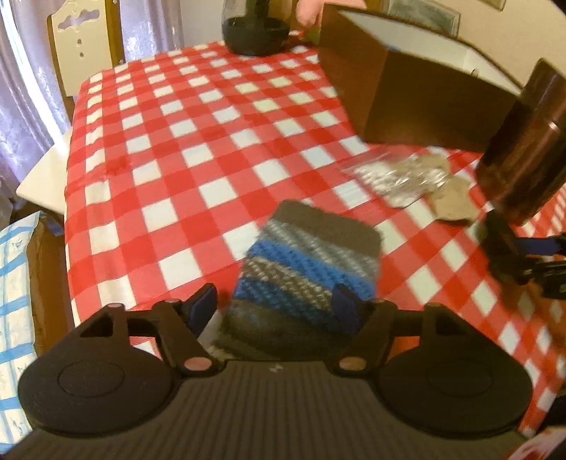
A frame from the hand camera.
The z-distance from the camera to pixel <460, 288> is 8 inches.
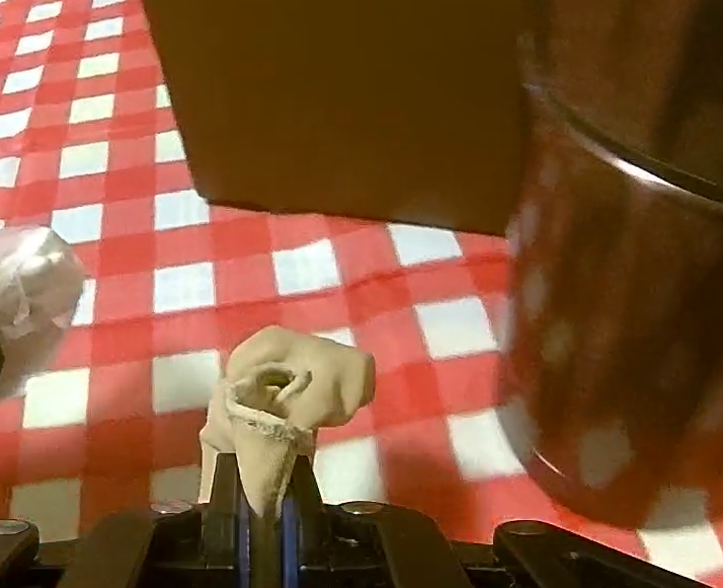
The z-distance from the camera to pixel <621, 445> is 8 inches.
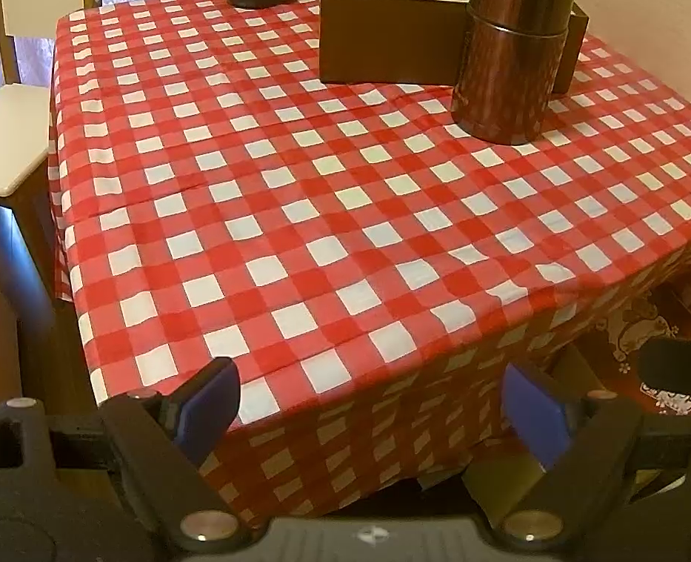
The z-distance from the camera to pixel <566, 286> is 18 inches.
